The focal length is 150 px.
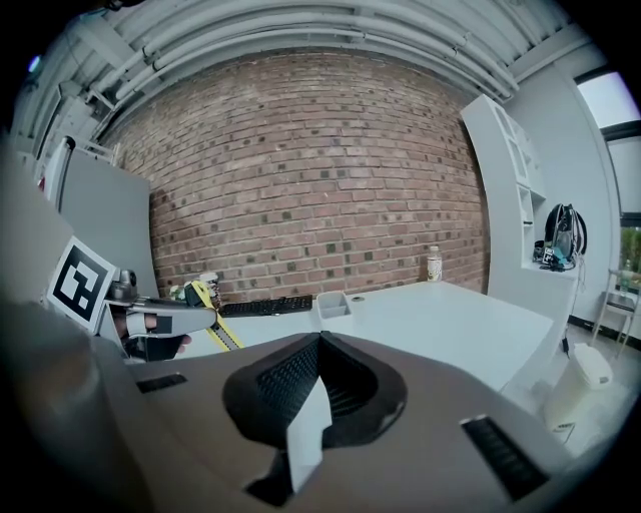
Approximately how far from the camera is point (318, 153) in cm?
63.7

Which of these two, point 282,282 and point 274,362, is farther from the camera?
point 282,282

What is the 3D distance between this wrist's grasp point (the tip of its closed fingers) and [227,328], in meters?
0.150

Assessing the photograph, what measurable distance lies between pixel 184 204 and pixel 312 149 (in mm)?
715

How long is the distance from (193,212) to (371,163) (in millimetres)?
925

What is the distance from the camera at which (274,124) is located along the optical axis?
1.976 feet

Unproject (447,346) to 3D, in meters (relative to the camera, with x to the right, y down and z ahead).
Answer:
(0.296, 0.207, 0.262)

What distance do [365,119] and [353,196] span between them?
1.541 feet

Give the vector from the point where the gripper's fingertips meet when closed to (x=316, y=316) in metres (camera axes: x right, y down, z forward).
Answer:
(-0.007, 0.157, 0.418)

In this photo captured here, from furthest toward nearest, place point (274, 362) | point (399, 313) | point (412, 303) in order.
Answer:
point (412, 303), point (399, 313), point (274, 362)

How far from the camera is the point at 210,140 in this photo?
58.1 centimetres

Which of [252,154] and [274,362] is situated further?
[252,154]

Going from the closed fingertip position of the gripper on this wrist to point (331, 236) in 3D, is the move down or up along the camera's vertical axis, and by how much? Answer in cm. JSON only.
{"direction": "up", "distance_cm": 14.8}

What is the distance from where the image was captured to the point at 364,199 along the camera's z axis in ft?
2.214

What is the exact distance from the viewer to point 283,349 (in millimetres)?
78

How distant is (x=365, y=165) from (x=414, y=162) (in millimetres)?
304

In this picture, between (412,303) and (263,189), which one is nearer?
(412,303)

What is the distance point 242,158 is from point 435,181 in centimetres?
103.9

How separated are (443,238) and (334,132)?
82.7cm

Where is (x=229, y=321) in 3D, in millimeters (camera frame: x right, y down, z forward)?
(-368, 256, 531)

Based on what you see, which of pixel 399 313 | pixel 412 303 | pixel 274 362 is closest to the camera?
pixel 274 362

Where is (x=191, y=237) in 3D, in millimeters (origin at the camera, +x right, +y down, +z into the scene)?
(-657, -102, 629)

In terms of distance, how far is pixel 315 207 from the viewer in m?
0.663

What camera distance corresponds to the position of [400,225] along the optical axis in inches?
27.57

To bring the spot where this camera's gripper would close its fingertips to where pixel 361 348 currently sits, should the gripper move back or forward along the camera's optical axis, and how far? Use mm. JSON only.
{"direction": "back", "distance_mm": 27}

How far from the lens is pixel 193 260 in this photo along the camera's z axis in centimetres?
64.1

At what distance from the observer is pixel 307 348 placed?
0.087 metres
